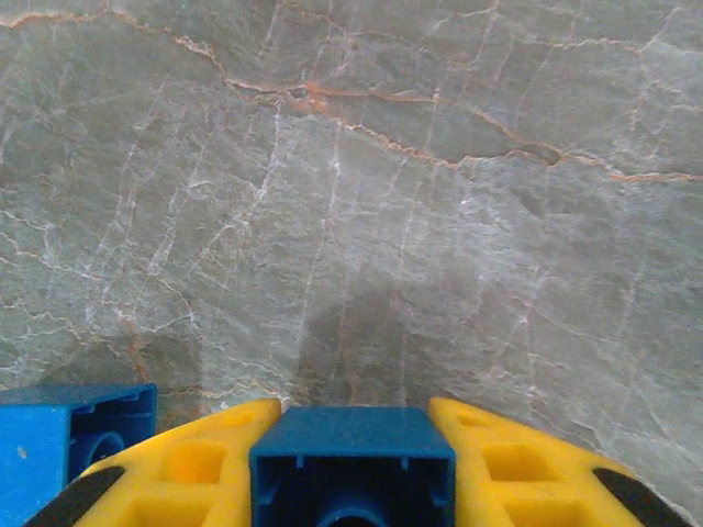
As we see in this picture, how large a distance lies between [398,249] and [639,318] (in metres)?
0.06

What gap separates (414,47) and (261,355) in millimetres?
97

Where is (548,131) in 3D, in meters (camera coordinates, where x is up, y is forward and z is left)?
(0.035, 0.115, -0.052)

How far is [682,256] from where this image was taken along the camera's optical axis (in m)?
0.11

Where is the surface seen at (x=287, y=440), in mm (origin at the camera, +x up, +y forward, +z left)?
(-30, 72, 12)

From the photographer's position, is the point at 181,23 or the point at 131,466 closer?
the point at 131,466

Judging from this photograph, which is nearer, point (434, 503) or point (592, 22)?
point (434, 503)

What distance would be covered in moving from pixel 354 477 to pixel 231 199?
0.267ft

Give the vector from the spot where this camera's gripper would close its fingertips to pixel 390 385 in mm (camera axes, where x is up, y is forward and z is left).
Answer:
(3, 17, -8)

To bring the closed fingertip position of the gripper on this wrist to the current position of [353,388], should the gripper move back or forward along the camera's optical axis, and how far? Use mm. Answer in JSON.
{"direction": "forward", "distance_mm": 18}

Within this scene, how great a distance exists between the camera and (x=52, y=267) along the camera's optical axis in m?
0.13

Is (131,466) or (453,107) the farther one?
(453,107)

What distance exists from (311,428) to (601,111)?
4.25 inches

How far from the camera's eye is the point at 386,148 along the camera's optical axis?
119 millimetres

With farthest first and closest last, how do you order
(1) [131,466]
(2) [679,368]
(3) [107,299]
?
1. (3) [107,299]
2. (2) [679,368]
3. (1) [131,466]

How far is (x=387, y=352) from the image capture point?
0.365 ft

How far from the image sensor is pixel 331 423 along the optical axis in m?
0.09

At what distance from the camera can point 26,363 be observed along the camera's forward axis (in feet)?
0.40

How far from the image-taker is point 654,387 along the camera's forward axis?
10.2 centimetres

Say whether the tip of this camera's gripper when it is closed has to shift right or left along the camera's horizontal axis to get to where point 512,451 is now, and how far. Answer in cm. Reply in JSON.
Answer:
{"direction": "right", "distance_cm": 2.5}

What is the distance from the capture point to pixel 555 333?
0.351 ft

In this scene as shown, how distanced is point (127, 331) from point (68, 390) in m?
0.02

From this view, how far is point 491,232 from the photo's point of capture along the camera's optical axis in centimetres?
11.3

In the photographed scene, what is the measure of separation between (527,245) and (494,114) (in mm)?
37

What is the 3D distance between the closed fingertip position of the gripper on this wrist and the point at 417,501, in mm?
24

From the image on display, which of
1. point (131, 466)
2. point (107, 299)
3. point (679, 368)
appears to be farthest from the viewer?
point (107, 299)

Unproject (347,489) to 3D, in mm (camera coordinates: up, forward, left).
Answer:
(-39, 73, 1)
